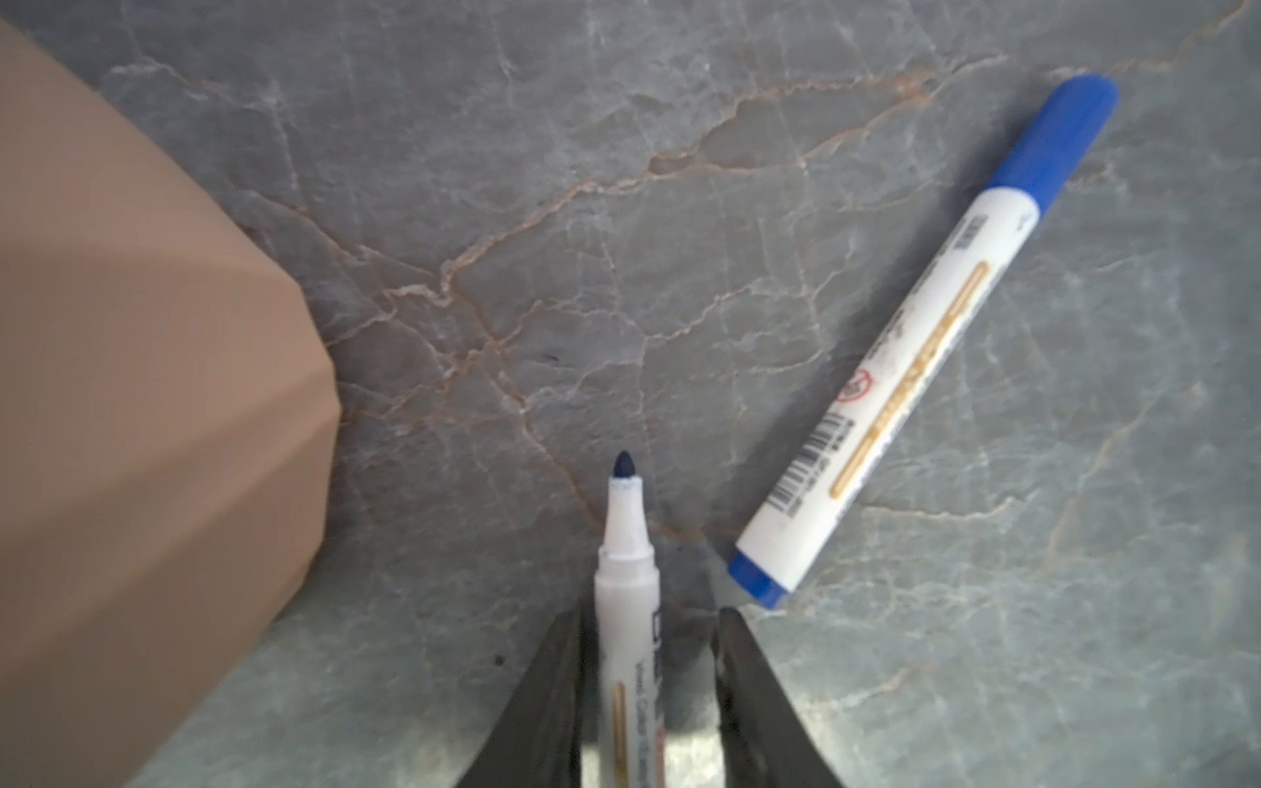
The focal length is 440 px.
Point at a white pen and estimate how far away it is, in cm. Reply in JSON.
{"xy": [785, 534], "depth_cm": 9.1}
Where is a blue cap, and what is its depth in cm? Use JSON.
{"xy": [1039, 165], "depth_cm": 10.1}
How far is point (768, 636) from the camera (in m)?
0.103
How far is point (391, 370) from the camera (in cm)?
9.7
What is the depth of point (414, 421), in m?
0.097
